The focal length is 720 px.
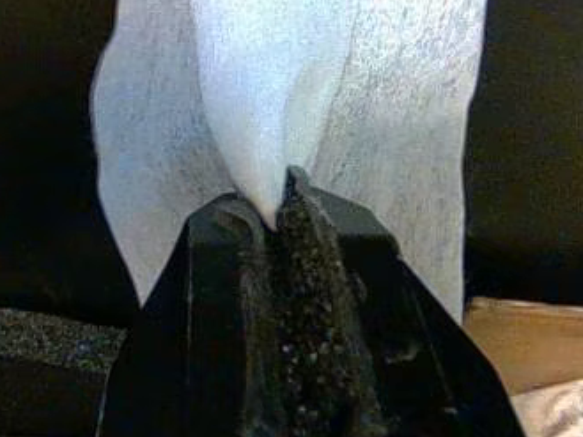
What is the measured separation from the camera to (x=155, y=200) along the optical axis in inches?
4.78

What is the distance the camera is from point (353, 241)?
7.9 centimetres

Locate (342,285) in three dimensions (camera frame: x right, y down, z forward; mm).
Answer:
(5, 7, 74)

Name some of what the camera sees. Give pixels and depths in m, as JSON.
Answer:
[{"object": "white tissue", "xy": [279, 32], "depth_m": 0.102}]

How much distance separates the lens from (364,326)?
71 millimetres

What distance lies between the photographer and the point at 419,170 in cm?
13.5

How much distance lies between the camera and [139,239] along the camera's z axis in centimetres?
12.7

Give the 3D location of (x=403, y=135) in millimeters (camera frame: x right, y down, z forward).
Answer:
(19, -15, 131)

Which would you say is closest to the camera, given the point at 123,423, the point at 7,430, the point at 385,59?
the point at 123,423

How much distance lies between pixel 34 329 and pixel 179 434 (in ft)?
0.91

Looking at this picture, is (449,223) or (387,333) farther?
(449,223)

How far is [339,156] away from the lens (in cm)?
12.3

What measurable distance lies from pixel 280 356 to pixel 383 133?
65 mm

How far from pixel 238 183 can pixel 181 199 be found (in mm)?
24

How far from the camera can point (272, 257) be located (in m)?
0.08

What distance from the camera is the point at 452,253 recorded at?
0.461ft

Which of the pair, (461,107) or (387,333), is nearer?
(387,333)

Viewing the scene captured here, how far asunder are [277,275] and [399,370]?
0.74 inches
